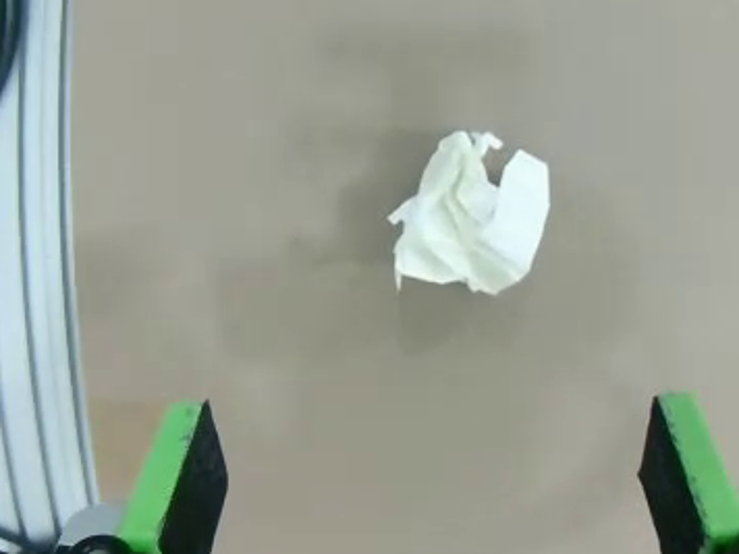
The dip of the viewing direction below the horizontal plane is 82°.
